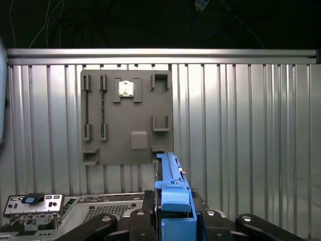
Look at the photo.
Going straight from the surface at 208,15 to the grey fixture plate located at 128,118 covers 119.8 centimetres.
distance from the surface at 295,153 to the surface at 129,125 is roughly 43.0 centimetres
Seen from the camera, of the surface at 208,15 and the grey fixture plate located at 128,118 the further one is the surface at 208,15.
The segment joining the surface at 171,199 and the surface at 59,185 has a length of 42.8 centimetres.
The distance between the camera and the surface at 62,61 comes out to 45.0 centimetres.
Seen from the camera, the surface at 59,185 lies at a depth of 45.7 centimetres.
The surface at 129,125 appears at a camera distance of 45.7 centimetres.
